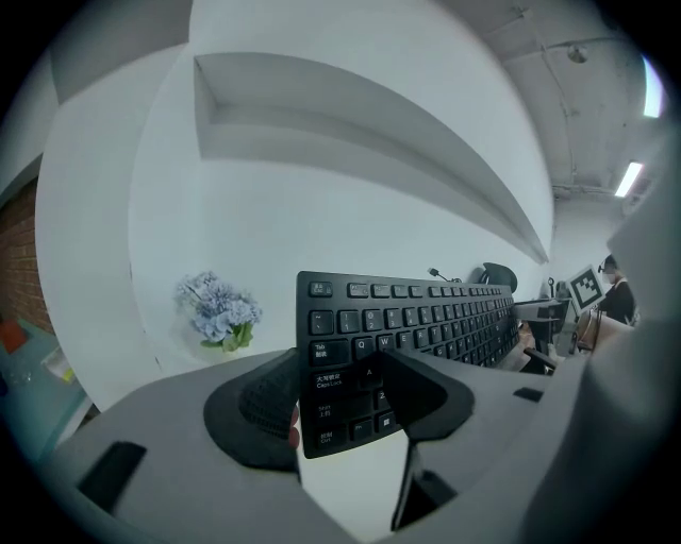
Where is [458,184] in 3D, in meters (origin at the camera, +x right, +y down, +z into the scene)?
(0.480, -0.357, 0.532)

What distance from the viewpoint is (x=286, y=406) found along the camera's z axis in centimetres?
6.8

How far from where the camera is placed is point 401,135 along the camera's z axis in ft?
1.163

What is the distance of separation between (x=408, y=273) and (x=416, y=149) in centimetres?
41.0

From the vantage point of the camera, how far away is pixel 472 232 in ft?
2.072

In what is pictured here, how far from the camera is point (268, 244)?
34.7 cm

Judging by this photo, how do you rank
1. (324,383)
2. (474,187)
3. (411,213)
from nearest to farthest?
(324,383) → (411,213) → (474,187)

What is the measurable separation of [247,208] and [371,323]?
0.354 metres

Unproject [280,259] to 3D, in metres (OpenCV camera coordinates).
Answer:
(-0.145, -0.025, 0.364)

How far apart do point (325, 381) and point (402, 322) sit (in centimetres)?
6.4

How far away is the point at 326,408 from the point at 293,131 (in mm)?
480

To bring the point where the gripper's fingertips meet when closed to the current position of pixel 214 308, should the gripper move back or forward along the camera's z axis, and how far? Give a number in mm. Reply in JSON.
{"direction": "forward", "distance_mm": 104}

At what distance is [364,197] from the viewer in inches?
15.92

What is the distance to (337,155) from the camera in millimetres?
353

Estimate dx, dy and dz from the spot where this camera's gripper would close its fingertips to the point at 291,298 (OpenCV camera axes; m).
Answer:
(-0.137, 0.017, 0.284)

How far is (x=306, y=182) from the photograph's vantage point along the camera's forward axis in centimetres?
34.5

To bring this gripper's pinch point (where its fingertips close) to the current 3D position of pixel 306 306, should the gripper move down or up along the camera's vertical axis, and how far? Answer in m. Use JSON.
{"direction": "up", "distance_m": 0.031}

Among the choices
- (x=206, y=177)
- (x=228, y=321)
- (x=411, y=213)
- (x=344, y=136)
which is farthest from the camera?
(x=411, y=213)

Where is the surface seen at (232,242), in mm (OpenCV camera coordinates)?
(-244, -62, 316)

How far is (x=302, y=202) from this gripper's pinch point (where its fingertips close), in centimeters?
33.8

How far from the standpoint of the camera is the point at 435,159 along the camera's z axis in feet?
1.452

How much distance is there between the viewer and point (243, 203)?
30.5cm

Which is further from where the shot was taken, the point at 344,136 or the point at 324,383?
the point at 344,136

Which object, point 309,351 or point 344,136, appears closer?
point 309,351

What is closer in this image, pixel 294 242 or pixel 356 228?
pixel 294 242

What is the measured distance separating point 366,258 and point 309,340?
37.8 cm

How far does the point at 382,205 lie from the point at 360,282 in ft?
1.284
